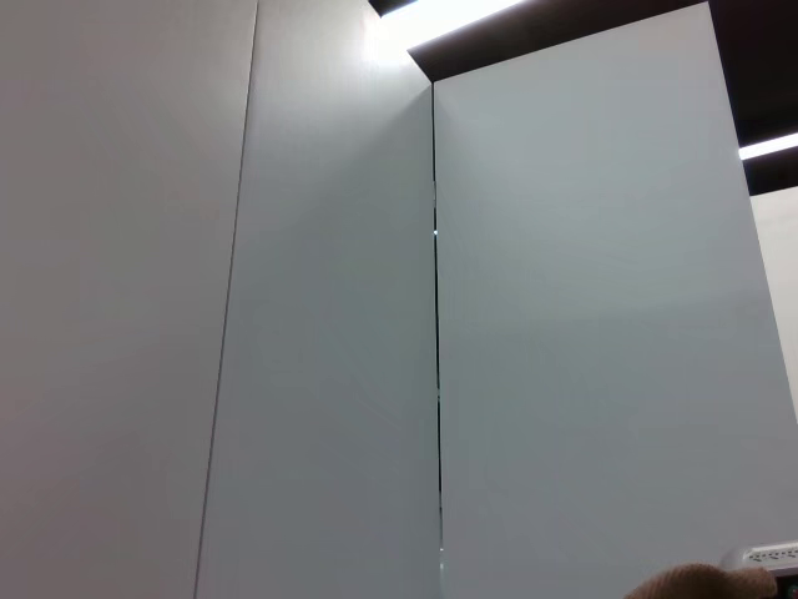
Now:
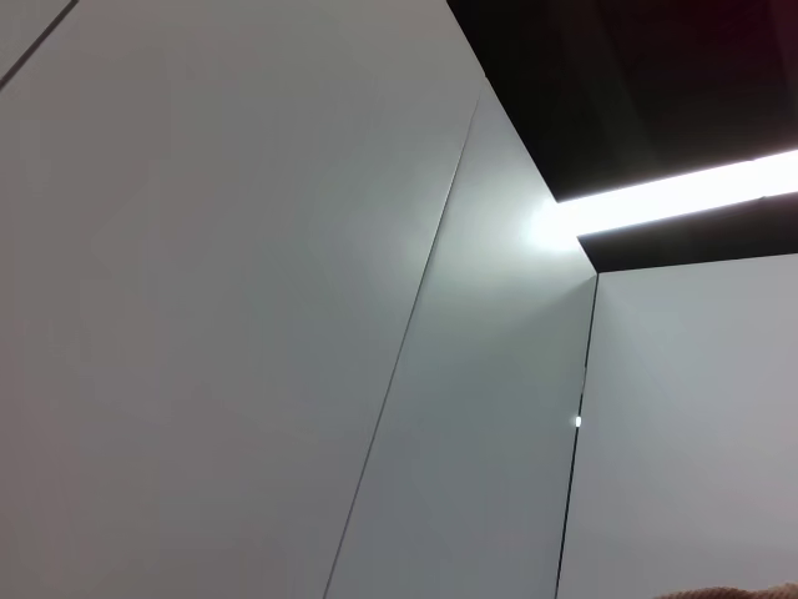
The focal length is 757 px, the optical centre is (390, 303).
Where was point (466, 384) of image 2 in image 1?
[317, 225]
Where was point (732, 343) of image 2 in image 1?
[565, 132]
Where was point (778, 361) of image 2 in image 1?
[608, 141]
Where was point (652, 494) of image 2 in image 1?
[511, 290]
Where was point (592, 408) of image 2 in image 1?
[447, 221]
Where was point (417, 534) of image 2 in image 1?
[294, 379]
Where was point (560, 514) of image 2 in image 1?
[431, 327]
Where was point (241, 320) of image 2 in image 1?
[44, 207]
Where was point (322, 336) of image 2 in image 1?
[145, 206]
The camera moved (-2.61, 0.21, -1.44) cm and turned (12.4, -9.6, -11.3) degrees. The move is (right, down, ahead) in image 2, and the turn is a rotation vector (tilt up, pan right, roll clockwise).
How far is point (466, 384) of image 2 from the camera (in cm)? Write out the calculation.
In image 1: (317, 225)
Lens distortion: small
Without the rotation = (317, 225) rotated by (-12.4, 9.6, 11.3) degrees = (444, 389)
Disparity in x = 444 − 466 = -22 px
Pixels from centre = 444 − 390 = 54 px
Depth = (focal length × move right − pixels from centre × move ahead) / disparity = (757 × (-2.61) − 54 × (-1.44)) / (-22) = (-1975.77 − (-77.76)) / (-22) = -1898.01 / (-22) = 86.3 cm
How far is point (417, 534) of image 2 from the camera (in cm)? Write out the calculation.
In image 1: (294, 379)
Lens distortion: small
Without the rotation = (294, 379) rotated by (-12.4, 9.6, 11.3) degrees = (390, 540)
Disparity in x = 390 − 417 = -27 px
Pixels from centre = 390 − 390 = 0 px
Depth = (focal length × move right − pixels from centre × move ahead) / disparity = (757 × (-2.61) − 0 × (-1.44)) / (-27) = (-1975.77 − 0) / (-27) = -1975.77 / (-27) = 73.2 cm
